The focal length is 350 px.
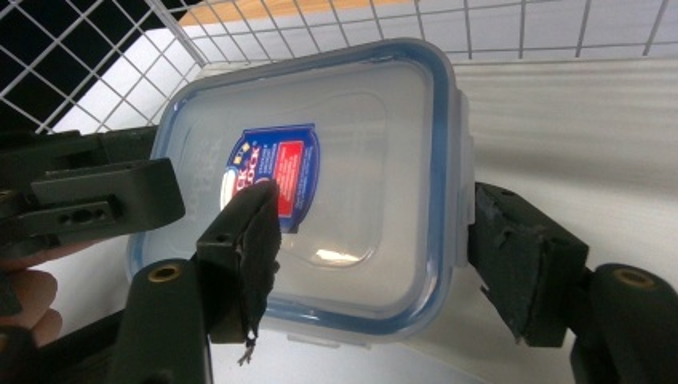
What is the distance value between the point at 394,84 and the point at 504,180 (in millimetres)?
80

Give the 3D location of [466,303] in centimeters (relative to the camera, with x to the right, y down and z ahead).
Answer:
(4.8, 4.2, 13.0)

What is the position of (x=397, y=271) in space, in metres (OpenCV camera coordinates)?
(0.017, 0.023, 0.101)

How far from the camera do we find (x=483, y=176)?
154 mm

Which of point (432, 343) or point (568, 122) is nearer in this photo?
point (432, 343)

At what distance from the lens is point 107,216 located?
11.3cm

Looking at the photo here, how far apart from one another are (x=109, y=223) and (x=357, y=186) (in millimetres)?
83

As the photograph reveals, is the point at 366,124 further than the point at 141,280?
Yes

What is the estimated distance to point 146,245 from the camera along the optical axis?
0.13 metres

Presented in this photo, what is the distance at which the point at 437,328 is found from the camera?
5.09 inches

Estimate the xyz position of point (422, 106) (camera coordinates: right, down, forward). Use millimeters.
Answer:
(24, -24, 99)

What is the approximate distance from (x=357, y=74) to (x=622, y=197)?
109 millimetres

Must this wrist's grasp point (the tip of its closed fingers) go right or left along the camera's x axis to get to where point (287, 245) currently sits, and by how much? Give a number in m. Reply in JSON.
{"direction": "left", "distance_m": 0.024}

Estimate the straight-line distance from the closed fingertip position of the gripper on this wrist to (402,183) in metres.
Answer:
0.01

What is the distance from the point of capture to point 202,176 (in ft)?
0.43

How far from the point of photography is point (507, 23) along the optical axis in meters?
0.20

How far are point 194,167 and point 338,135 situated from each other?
0.06 m

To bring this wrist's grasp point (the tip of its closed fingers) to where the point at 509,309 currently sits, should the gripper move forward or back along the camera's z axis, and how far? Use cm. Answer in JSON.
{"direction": "back", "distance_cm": 3.5}

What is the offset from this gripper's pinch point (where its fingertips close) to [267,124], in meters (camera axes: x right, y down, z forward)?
(-0.033, -0.030, 0.009)

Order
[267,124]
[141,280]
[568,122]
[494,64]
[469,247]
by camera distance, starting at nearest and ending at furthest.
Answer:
1. [141,280]
2. [469,247]
3. [267,124]
4. [568,122]
5. [494,64]

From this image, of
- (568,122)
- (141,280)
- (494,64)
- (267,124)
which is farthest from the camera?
(494,64)

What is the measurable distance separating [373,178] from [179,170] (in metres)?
0.08

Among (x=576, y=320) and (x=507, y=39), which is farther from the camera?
(x=507, y=39)

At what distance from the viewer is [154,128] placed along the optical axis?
0.16m

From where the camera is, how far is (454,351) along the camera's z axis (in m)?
0.12

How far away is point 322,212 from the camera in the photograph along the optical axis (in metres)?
0.10

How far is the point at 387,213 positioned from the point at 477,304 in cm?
5.5
